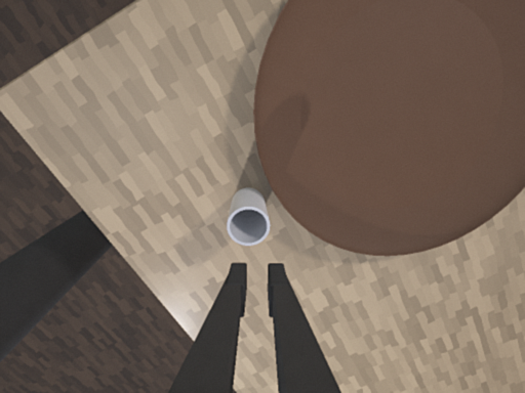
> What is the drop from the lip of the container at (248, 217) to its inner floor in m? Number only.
0.049
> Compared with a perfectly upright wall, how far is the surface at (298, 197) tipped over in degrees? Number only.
65
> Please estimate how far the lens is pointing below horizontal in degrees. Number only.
71
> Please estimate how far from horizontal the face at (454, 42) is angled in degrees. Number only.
0
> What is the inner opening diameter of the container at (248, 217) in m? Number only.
0.029
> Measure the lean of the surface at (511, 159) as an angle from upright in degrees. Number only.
66
